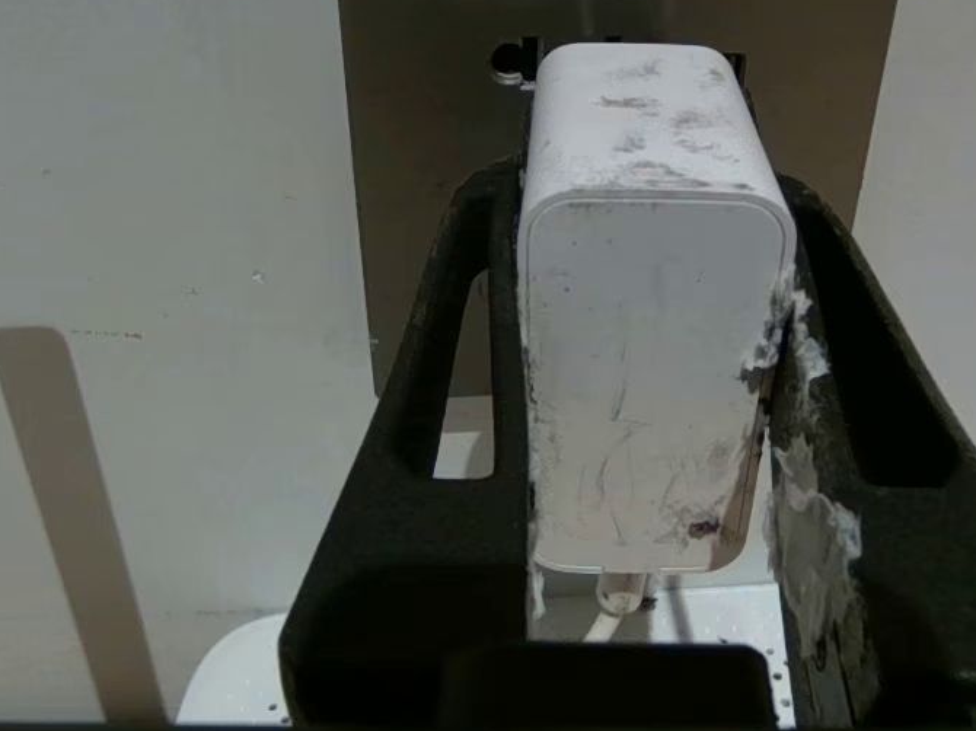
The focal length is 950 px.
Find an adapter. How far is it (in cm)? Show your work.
Position in the image: (653, 313)
Edges: (520, 329), (781, 329)
Span in pixels = 781 − 520 = 261 px
True span ≈ 2.5 cm
Depth = focal length × true span ÷ span in pixels = 950 × 2.5 ÷ 261 = 9.1 cm
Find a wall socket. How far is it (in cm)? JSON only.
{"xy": [439, 66], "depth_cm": 13.9}
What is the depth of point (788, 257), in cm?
8.7
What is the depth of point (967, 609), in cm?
6.4
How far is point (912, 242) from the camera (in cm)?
17.1
